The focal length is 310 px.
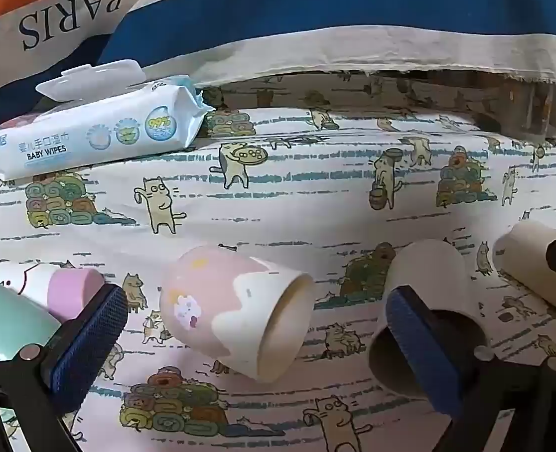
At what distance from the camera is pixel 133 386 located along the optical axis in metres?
0.189

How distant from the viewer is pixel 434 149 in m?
0.261

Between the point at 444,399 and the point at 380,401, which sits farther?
the point at 380,401

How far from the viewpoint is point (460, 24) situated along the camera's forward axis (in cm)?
24.6

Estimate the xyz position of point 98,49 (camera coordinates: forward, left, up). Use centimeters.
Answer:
(24.5, 19.0, 18.6)

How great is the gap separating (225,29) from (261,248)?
218 mm

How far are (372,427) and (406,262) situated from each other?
127 millimetres

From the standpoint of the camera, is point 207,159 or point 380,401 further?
point 207,159

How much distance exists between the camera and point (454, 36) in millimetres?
252

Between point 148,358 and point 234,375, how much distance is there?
2.87 inches

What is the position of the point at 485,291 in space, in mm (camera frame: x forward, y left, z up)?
(276, -228, -76)

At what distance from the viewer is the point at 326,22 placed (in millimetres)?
247

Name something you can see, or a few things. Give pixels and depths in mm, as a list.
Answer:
- white-and-pink cup [50,281]: 202 mm
- cat-print tablecloth [306,184]: 251 mm
- white mug [426,278]: 194 mm
- pink-and-cream cup [229,305]: 179 mm

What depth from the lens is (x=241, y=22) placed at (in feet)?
0.833

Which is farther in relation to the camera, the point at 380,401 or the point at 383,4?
the point at 383,4

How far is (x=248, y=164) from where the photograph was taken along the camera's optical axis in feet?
0.781

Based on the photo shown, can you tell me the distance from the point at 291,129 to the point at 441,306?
0.747ft

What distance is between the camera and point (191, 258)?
0.211 metres
